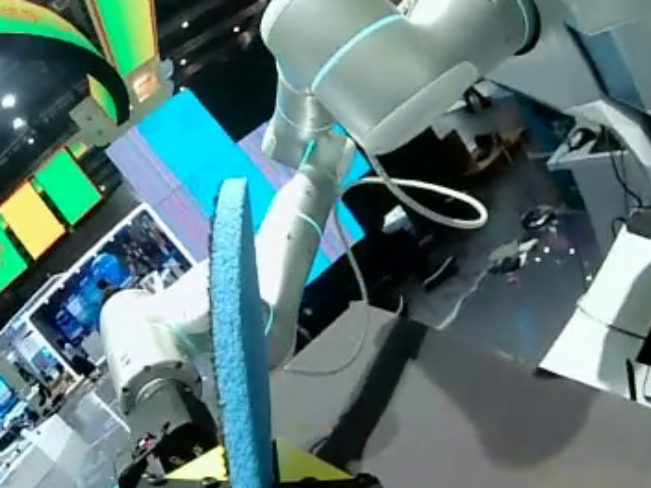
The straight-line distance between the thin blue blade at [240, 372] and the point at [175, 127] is 7.6 feet.
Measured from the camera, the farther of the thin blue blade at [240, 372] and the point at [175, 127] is the point at [175, 127].
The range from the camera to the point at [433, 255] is 9.1 feet.
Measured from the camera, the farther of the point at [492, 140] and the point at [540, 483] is the point at [492, 140].
